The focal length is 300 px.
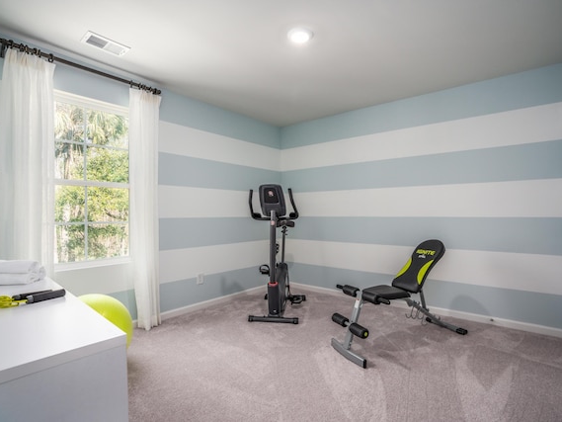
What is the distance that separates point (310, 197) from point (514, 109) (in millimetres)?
2536

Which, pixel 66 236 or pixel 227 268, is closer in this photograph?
pixel 66 236

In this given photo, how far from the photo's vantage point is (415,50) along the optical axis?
8.32ft

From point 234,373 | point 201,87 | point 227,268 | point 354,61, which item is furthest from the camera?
point 227,268

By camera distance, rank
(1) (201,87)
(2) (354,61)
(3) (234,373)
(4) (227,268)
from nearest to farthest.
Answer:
(3) (234,373) → (2) (354,61) → (1) (201,87) → (4) (227,268)

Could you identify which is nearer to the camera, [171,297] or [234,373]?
[234,373]

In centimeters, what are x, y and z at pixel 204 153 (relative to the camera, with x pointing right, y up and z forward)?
(-93, 70, 375)

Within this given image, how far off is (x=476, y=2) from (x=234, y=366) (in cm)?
302

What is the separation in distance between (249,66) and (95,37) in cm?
123

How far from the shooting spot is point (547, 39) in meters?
2.35

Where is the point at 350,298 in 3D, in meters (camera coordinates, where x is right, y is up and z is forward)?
(0.92, -1.16, 4.00)

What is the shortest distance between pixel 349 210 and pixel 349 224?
0.66ft

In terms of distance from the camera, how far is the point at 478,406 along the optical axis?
179 cm

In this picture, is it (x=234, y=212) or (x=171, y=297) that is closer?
(x=171, y=297)

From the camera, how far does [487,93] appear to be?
122 inches

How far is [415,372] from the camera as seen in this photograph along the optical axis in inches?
85.6

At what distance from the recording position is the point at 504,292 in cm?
298

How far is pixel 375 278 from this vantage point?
383cm

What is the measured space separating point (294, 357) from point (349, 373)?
460mm

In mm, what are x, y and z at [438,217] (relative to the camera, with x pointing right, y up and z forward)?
(1762, -78, 3376)

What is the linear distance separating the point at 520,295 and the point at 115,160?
4195 mm

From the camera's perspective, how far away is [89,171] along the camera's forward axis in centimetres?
288

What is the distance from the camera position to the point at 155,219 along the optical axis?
315 cm
